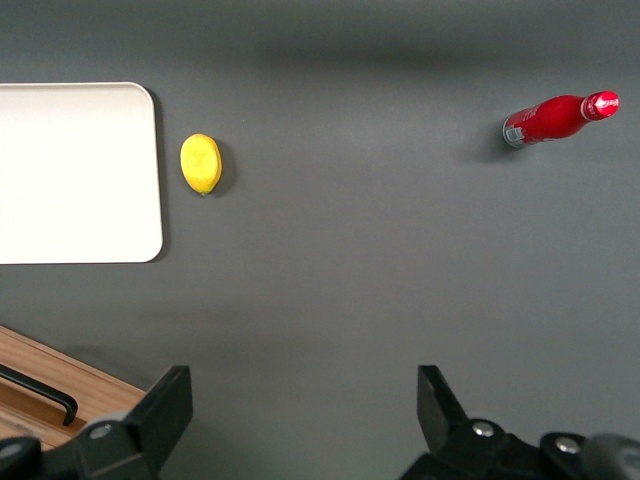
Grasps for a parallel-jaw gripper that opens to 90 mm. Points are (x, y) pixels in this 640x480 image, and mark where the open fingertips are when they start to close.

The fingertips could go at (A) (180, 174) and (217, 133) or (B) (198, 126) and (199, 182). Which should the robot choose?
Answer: A

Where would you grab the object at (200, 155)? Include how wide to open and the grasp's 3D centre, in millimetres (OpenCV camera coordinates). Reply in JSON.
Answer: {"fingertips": [[178, 162], [231, 157]], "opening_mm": 81, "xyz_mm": [-180, -121, 579]}

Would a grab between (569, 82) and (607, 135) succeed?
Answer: Yes

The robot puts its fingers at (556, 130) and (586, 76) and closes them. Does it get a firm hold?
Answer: No

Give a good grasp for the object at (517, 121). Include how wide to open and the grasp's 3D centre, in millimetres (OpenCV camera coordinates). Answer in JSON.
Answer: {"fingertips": [[576, 89], [586, 133]], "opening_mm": 49, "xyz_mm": [284, -142, 422]}

